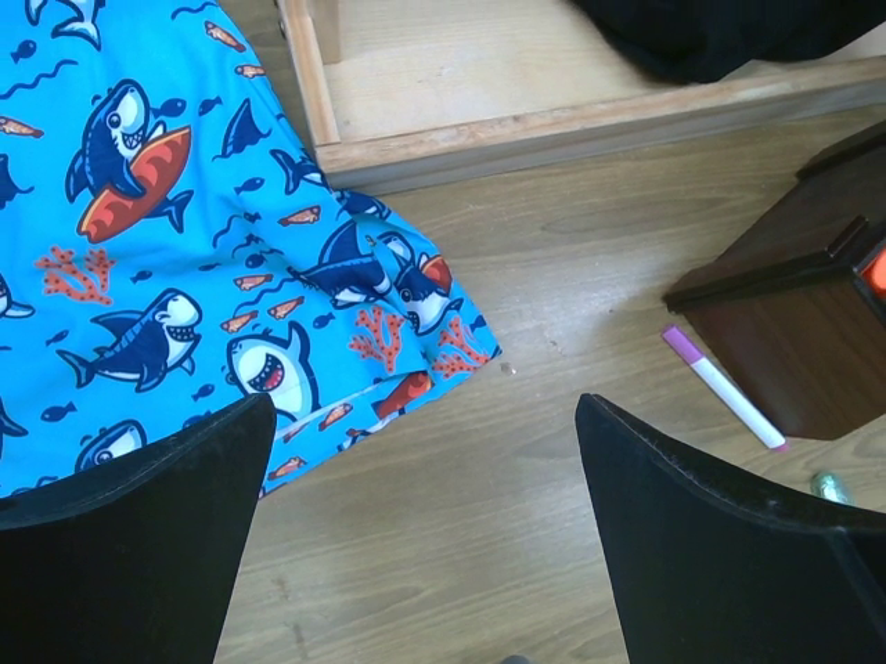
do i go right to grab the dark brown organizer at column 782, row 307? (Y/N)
Y
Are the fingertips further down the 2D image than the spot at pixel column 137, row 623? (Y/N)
N.
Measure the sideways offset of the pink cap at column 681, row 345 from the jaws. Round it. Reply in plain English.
Seen from the wrist camera, the pink cap at column 681, row 345 is offset from the fingertips by 7 inches right.
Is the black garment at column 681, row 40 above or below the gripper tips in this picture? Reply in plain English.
The black garment at column 681, row 40 appears above the gripper tips in the picture.
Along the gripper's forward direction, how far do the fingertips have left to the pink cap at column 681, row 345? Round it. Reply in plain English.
To be level with the pink cap at column 681, row 345, the gripper must still advance 6 inches.
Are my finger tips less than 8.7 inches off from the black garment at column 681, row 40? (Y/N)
N
